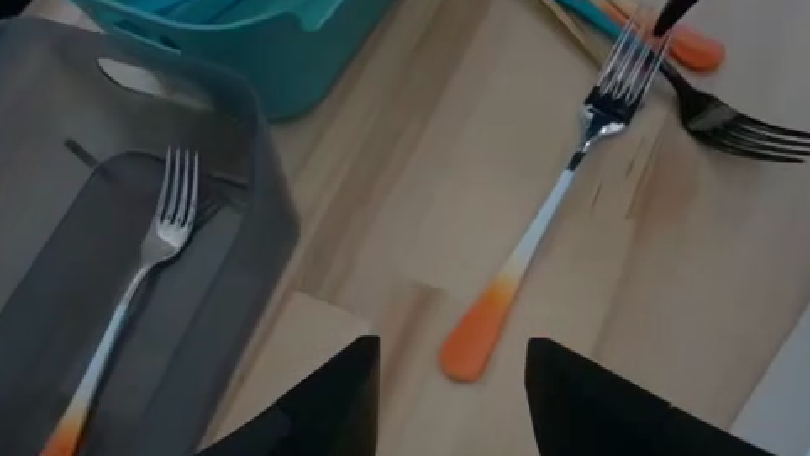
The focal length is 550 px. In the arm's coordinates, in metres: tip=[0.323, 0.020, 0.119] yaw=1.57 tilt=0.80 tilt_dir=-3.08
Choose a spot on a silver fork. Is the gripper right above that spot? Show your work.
Silver fork: pixel (634, 59)
Spot straight below the gripper: (457, 452)
Gap right in the image ≈ 0.100 m
Gap up in the image ≈ 0.192 m
Image right, in the arm's axes = (cos(yaw), sin(yaw)) = (cos(1.57), sin(1.57)) = (0.001, 1.000)
Image up, in the arm's axes = (-sin(yaw), cos(yaw)) = (-1.000, 0.001)
Move = gap right × image right + gap up × image up = 0.100 × (0.001, 1.000) + 0.192 × (-1.000, 0.001) = (-0.192, 0.100) m
Goal = tip + move = (0.323, 0.020) + (-0.192, 0.100) = (0.131, 0.120) m
Distance to move = √((-0.192)² + 0.100²) = 0.216 m
Lined up (within 0.02 m)? 0.216 ≥ 0.02, so no
